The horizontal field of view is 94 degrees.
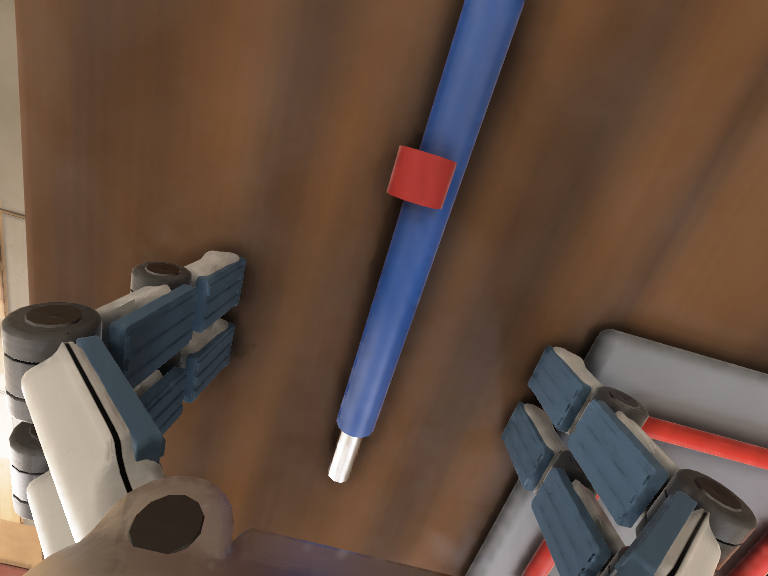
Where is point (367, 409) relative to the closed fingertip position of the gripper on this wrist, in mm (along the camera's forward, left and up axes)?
(-9, 6, -20)

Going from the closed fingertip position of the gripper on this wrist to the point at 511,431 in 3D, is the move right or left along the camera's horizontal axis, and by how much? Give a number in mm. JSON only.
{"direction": "right", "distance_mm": 53}

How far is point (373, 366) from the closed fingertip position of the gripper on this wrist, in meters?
0.016

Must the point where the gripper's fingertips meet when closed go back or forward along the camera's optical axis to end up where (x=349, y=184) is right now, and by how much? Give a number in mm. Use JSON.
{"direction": "back", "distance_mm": 21}

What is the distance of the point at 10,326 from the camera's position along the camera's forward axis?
6.6cm

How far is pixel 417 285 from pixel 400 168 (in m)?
0.038

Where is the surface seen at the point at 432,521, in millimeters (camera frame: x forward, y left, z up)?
(177, -24, -115)

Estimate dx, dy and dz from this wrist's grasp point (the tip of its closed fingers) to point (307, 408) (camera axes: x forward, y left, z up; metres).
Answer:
(0.010, 0.033, -0.026)

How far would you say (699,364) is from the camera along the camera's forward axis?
0.133 meters

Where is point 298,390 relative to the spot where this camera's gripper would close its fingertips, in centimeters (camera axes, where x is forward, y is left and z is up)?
(0.8, 3.6, -1.7)

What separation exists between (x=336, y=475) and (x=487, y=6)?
170 millimetres

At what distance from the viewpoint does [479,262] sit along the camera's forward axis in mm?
133

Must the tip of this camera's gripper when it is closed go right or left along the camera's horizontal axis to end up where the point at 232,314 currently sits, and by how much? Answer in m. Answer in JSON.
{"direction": "left", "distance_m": 0.060}

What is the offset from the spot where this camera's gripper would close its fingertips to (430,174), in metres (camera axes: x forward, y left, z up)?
(-0.045, -0.013, 0.059)

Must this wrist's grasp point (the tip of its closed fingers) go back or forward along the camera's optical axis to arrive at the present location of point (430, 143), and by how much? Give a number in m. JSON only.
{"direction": "back", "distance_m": 0.039}

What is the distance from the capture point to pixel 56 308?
7.3 cm

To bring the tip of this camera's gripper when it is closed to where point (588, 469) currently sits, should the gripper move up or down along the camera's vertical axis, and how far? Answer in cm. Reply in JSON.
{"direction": "down", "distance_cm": 2.6}

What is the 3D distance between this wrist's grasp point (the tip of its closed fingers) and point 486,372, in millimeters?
43

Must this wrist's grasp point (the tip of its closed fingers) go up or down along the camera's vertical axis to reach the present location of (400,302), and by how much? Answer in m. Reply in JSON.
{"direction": "up", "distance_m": 0.022}
